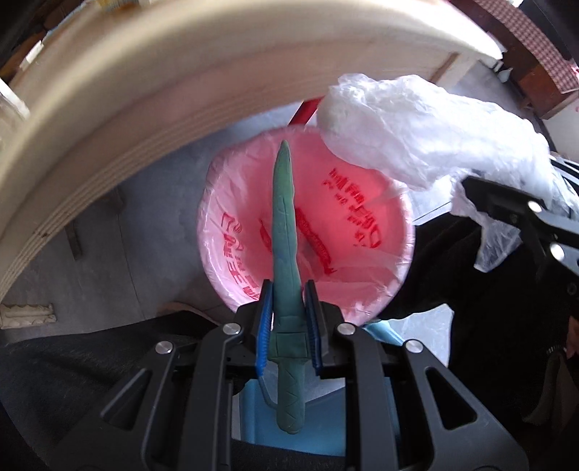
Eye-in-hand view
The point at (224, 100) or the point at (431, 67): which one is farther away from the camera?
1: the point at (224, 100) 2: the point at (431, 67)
2: the point at (431, 67)

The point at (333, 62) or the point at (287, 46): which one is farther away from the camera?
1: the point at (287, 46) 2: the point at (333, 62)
2: the point at (333, 62)

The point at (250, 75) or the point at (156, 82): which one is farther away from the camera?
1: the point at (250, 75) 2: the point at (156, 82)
1: the point at (250, 75)

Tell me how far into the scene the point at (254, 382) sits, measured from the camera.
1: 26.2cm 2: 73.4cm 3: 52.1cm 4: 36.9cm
4: 36.9cm

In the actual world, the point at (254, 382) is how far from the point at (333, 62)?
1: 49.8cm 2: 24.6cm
1: 49.8cm

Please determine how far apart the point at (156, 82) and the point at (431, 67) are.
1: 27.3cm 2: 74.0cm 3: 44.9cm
1: 27.3cm

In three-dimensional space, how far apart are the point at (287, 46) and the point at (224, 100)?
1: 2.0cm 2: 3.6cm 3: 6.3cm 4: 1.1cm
3: 6.3cm

